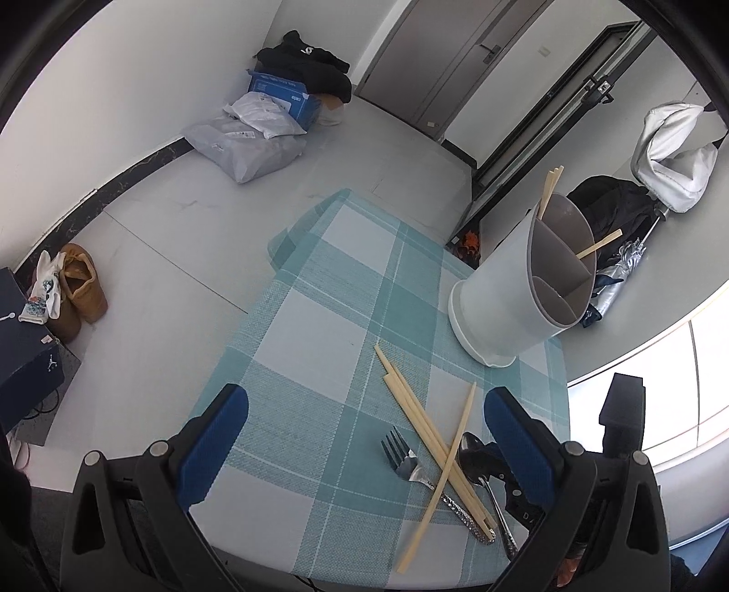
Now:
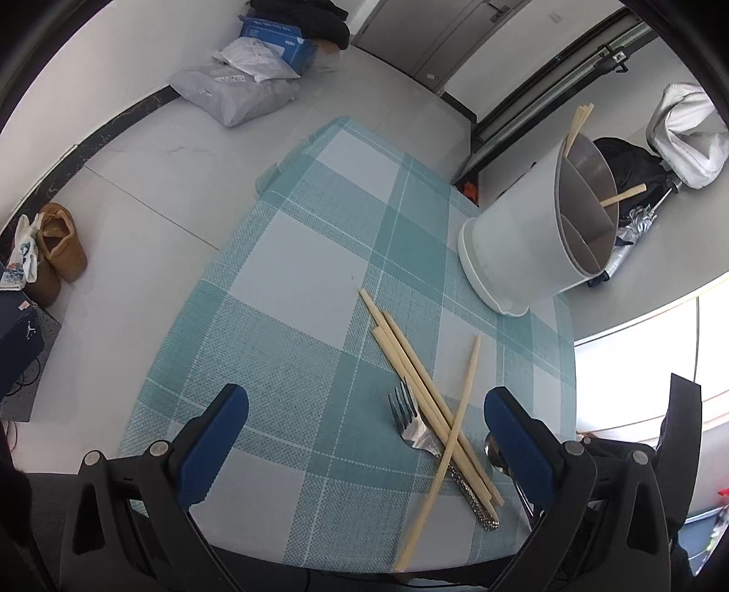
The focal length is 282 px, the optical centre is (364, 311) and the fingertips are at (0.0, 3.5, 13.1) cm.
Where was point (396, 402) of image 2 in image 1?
[389, 446]
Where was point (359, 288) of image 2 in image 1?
[359, 352]
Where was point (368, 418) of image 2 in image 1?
[366, 458]
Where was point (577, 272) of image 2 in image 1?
[552, 325]
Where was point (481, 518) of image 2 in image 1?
[476, 533]
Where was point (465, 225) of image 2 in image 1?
[454, 288]
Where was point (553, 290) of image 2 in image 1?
[535, 342]
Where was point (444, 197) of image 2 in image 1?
[436, 261]
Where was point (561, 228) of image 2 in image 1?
[533, 290]
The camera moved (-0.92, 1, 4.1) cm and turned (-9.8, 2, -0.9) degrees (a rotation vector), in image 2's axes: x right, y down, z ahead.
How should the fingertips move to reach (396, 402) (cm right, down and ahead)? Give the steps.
In image 1: (389, 446)
Lens distortion: too large to triangulate
Depth ≈ 17.1 cm
Right of the camera ≈ 2.0 cm
Down from the camera ≈ 5.8 cm
From the fingertips = (right, down, depth) - fingertips = (2.0, 5.8, 17.1) - (0.0, 3.5, 13.1) = (2.0, 2.3, 4.0) cm
Between the fingers? no
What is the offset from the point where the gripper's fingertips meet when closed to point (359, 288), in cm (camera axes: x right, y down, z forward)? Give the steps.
In image 1: (359, 352)
Lens distortion: too large to triangulate
Depth ≈ 18.8 cm
Right of the camera = (x - centre x) · depth / focal length = (359 - 364) · 18.8 / 282 = -0.3 cm
Down from the camera = (y - centre y) · depth / focal length = (288 - 311) · 18.8 / 282 = -1.5 cm
From the fingertips = (right, down, depth) - fingertips = (-0.3, -1.5, 18.8) - (0.0, 3.5, 13.1) = (-0.3, -5.0, 5.7) cm
Between the fingers? no
